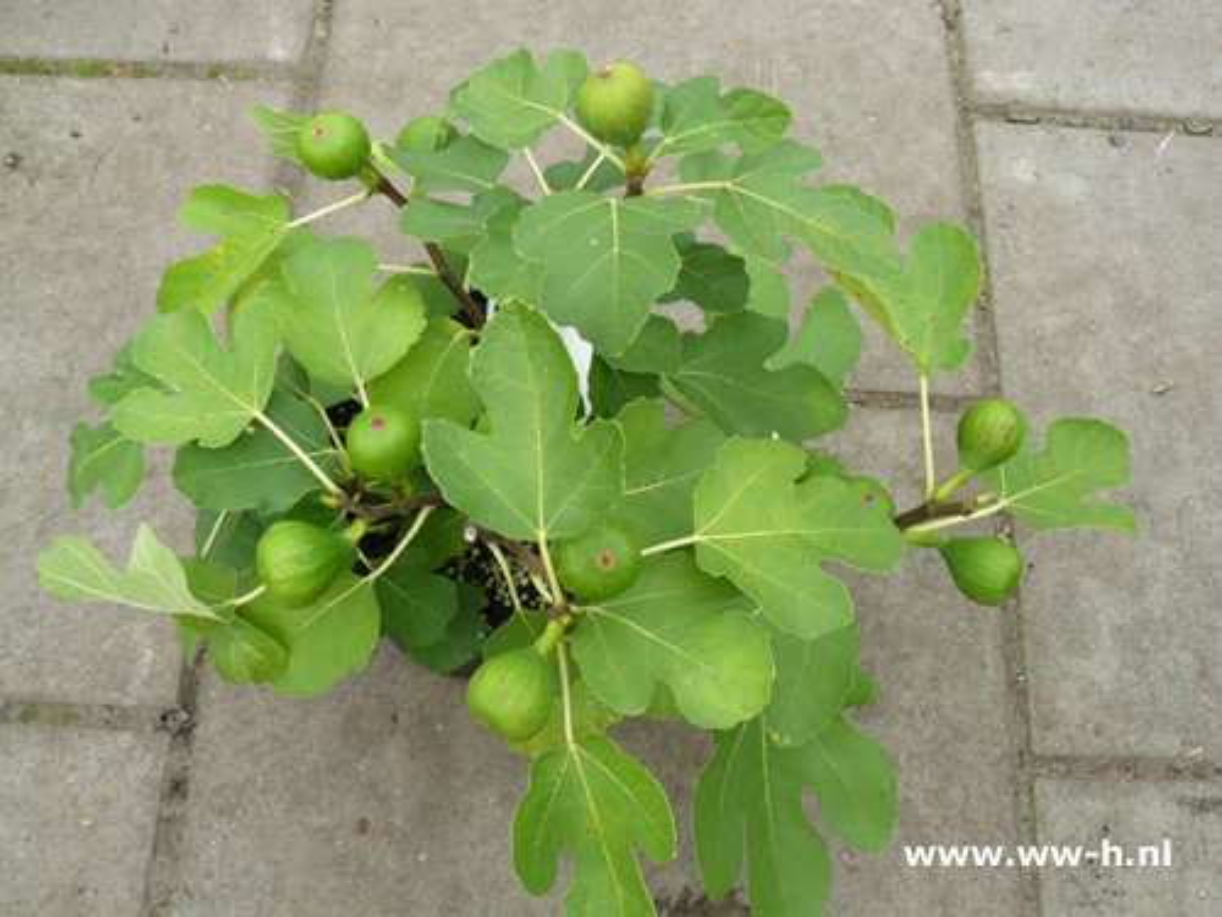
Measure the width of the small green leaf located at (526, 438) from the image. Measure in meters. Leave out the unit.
0.083
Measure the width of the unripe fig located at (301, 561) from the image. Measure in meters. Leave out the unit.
0.029
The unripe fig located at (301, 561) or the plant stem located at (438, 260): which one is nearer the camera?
unripe fig
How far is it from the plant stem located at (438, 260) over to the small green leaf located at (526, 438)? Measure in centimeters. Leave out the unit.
14.6
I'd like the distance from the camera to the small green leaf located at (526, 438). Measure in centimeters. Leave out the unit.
45.2
